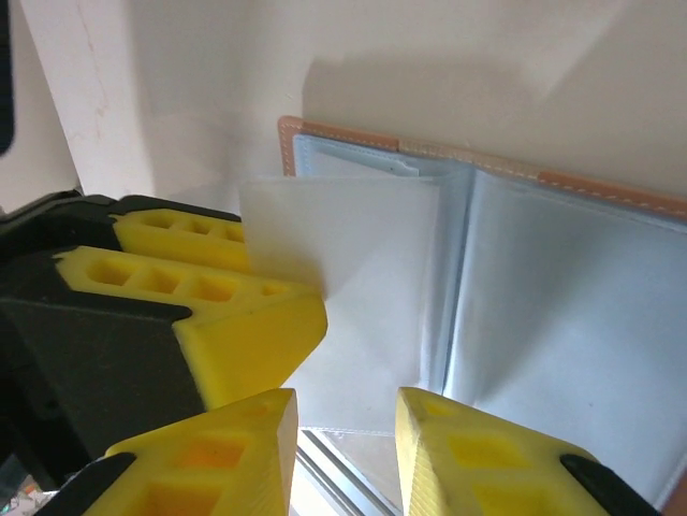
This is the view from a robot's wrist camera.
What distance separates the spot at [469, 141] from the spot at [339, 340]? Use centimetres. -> 6.9 centimetres
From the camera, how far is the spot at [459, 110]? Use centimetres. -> 11.1 centimetres
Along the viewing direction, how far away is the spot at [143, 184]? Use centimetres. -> 33.9 centimetres
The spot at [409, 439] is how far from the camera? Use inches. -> 3.1 inches
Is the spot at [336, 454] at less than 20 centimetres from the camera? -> no
